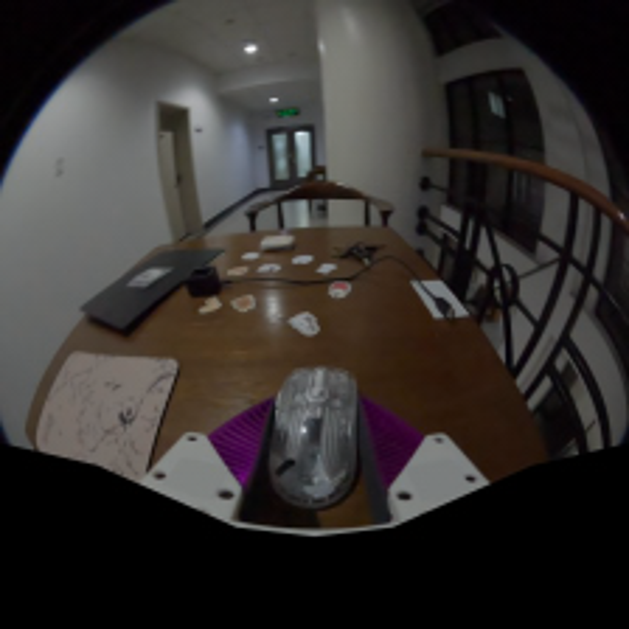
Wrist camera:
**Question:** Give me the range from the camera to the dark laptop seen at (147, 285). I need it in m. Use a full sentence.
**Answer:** From where the picture was taken, the dark laptop seen at (147, 285) is about 0.396 m away.

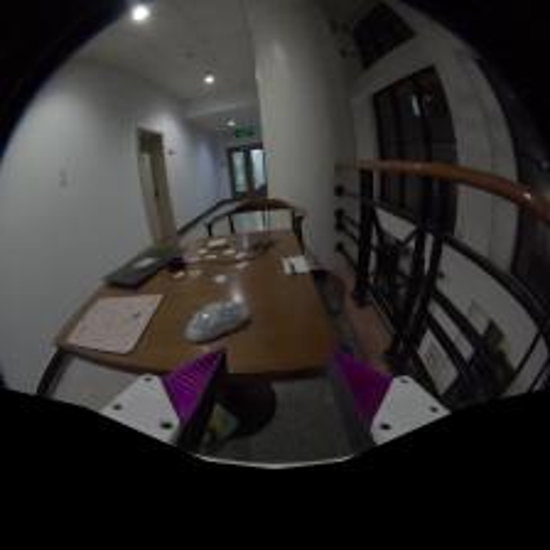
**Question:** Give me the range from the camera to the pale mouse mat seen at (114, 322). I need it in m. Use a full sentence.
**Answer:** From where the picture was taken, the pale mouse mat seen at (114, 322) is about 0.392 m away.

